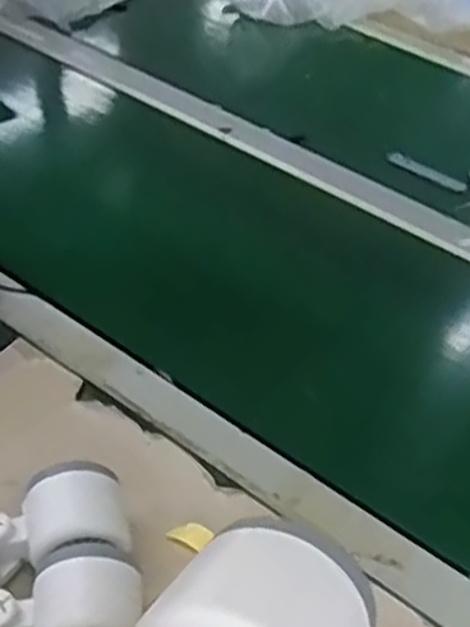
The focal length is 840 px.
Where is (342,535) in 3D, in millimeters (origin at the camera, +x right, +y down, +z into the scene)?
(70, 143, 522)

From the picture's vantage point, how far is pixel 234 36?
122.0 cm

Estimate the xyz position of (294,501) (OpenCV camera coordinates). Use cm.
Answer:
(3.9, 12.4, 54.0)

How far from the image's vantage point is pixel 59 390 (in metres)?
0.616

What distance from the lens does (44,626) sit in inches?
17.02

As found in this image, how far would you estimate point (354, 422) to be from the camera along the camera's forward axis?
42.03 inches

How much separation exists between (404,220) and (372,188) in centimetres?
5.1

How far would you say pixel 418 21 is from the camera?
45.18 inches

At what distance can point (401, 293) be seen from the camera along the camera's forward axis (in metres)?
1.049

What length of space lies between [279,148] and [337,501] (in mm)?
489

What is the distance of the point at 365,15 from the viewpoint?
116.2 centimetres

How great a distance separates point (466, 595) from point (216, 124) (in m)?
0.627

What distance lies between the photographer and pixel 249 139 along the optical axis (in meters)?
0.949

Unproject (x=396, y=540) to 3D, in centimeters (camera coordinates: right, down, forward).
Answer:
(10.4, 14.6, 51.9)

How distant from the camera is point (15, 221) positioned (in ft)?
4.466

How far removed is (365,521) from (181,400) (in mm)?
168
